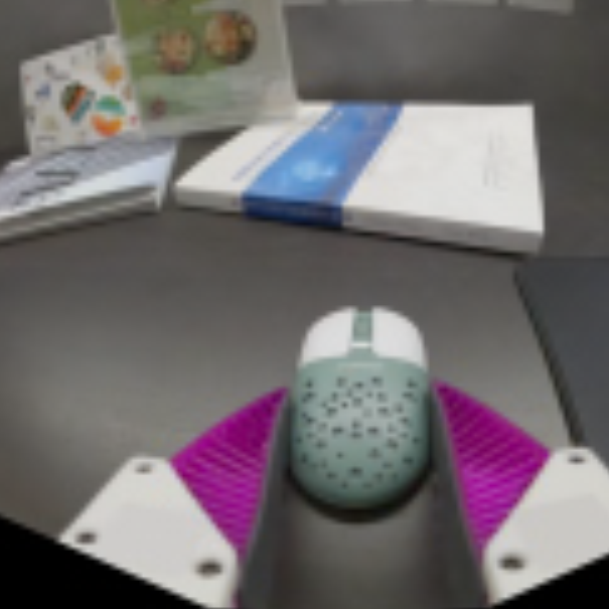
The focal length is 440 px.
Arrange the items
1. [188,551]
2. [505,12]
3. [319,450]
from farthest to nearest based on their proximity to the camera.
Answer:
[505,12] > [319,450] > [188,551]

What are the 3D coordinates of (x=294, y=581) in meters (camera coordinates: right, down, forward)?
(-0.007, 0.109, 0.145)

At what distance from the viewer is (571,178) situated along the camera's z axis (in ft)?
1.14

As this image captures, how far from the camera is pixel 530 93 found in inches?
17.88

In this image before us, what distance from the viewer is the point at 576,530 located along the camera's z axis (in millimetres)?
67

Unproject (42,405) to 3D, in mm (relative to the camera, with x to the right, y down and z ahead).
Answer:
(-152, 65, 217)

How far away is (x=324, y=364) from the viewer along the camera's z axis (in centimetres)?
17.6

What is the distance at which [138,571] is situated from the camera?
0.220 feet

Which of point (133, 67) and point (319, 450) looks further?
point (133, 67)

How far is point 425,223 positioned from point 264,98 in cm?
26.8

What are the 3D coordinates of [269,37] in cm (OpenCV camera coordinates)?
(-4.3, -27.6, 40.1)

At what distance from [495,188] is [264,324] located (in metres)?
0.20

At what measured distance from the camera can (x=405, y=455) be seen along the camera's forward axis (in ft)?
0.49

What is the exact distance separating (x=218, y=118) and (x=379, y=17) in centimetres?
22.6

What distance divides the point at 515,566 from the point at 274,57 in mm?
474

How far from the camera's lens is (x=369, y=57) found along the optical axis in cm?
46.4

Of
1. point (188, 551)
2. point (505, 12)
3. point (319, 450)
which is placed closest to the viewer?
point (188, 551)

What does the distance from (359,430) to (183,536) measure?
0.09 m

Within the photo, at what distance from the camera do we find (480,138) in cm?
36.5

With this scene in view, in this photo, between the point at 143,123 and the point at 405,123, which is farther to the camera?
the point at 143,123

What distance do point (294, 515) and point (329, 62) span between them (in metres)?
0.49

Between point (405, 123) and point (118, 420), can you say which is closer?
point (118, 420)

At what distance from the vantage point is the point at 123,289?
0.29 meters
